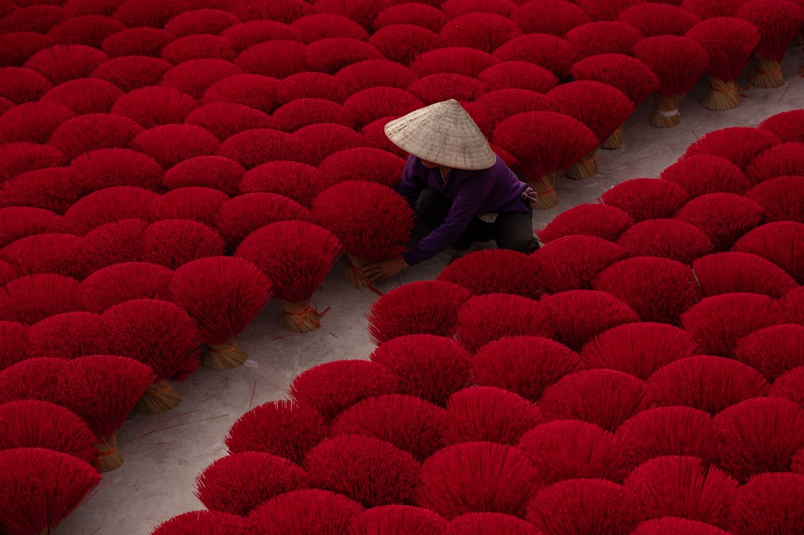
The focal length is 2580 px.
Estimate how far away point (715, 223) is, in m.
8.65
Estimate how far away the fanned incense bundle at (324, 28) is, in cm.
968.8
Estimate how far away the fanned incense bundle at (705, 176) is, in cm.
883.2
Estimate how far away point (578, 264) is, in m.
8.50
